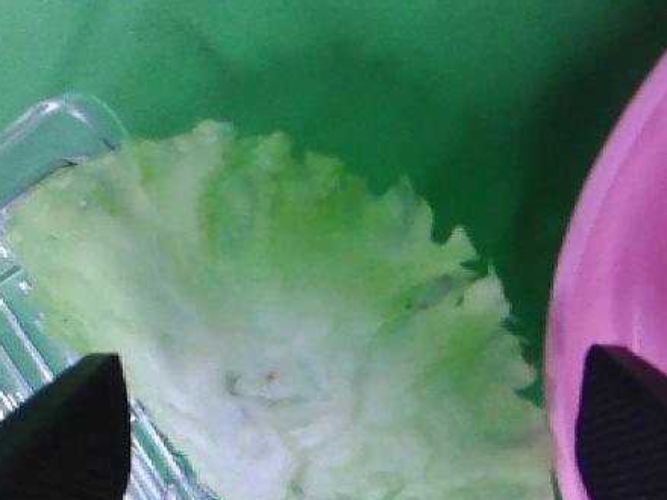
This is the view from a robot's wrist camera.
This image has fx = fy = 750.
Q1. how much further forward from the gripper tips to the plate at pixel <632, 255>
A1. Roughly 2.4 centimetres ahead of the tips.

Q2. To grab the plate at pixel <632, 255>, do I steer left or right?
A2. Right, that's it.

Q3. How far must you still advance to be level with the lettuce at pixel <310, 375>?
A3. Estimated 1.0 centimetres.

Q4. How big is the sideways gap from the hand to the lettuce at pixel <310, 375>, and which way?
A4. 0.7 centimetres left.

Q5. Point the gripper at the plate at pixel <632, 255>: going by the camera picture, up or down?
A5. That's a move up.

